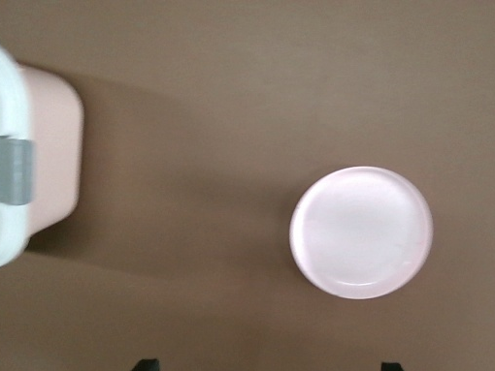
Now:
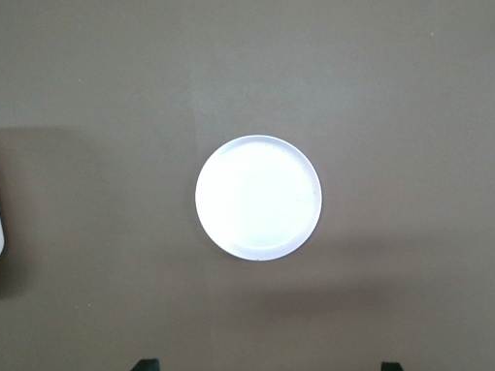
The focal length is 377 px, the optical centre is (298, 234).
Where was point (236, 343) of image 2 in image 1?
[285, 365]
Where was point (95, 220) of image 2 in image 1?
[178, 204]
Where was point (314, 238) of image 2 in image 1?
[404, 290]
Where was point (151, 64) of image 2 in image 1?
[290, 56]
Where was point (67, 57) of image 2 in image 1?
[200, 22]
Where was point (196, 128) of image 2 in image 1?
[316, 139]
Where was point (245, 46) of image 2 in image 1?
[399, 67]
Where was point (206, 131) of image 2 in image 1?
[326, 145]
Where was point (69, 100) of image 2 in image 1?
[188, 70]
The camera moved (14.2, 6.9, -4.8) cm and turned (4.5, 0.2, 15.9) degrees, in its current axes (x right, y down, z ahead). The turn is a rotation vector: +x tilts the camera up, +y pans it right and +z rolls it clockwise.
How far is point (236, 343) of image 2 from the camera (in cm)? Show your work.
In image 1: (285, 365)
Lens distortion: small
Corrected for the turn = (285, 365) rotated by (-4.5, -0.2, -15.9) degrees = (325, 397)
Parallax in x = 325 - 236 = 89 px
Pixels from centre = 325 - 298 = 27 px
Depth = (focal length · move right - pixels from centre · move ahead) / parallax = (377 · 14.2 - 27 · (-4.8)) / 89 = (5353.4 - (-129.6)) / 89 = 5483 / 89 = 61.6 cm
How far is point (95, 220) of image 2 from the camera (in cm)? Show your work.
In image 1: (178, 204)
Lens distortion: small
Corrected for the turn = (178, 204) rotated by (-4.5, -0.2, -15.9) degrees = (177, 267)
Parallax in x = 177 - 95 = 82 px
Pixels from centre = 177 - 298 = -121 px
Depth = (focal length · move right - pixels from centre · move ahead) / parallax = (377 · 14.2 - (-121) · (-4.8)) / 82 = (5353.4 - 580.8) / 82 = 4772.6 / 82 = 58.2 cm
